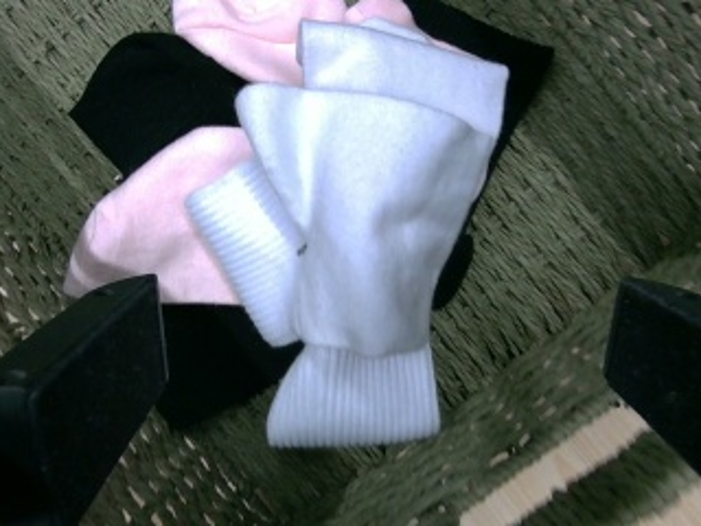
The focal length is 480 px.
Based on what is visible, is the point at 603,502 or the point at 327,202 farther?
the point at 327,202

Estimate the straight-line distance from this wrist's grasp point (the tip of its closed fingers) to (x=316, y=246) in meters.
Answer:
0.059

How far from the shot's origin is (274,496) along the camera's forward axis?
232 mm

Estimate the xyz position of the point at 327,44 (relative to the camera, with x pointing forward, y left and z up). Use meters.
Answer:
(0.166, 0.008, 0.076)

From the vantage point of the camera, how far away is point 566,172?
0.218 m

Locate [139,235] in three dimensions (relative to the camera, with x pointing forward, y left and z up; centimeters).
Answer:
(19.4, 8.7, 1.1)

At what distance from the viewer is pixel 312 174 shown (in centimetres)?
16.3

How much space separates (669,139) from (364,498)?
7.91 inches

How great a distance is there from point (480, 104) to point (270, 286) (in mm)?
107

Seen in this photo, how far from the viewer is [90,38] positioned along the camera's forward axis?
0.740 ft

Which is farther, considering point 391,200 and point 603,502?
point 391,200

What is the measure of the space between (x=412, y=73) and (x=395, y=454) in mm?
165

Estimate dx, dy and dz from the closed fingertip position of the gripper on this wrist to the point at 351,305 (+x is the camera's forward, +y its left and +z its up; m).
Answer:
(0.052, 0.007, -0.008)

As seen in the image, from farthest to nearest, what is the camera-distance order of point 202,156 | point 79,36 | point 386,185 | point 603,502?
point 79,36 > point 202,156 > point 386,185 > point 603,502

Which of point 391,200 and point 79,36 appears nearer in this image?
point 391,200

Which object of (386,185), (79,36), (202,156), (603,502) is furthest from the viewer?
(79,36)

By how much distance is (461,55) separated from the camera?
6.68 inches

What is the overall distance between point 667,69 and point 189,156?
18.6 centimetres

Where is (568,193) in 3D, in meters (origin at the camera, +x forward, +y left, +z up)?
(0.218, -0.099, 0.032)

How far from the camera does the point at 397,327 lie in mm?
169

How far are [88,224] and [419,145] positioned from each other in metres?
0.137

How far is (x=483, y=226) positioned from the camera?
8.71 inches

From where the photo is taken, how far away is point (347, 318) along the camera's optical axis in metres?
0.167

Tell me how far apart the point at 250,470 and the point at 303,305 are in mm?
107

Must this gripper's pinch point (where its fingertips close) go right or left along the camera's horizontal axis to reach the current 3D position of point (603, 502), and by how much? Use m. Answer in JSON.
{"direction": "right", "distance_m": 0.054}

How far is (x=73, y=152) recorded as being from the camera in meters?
0.229

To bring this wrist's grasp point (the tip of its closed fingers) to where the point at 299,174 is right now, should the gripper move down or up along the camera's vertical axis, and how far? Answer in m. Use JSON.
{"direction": "up", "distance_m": 0.037}
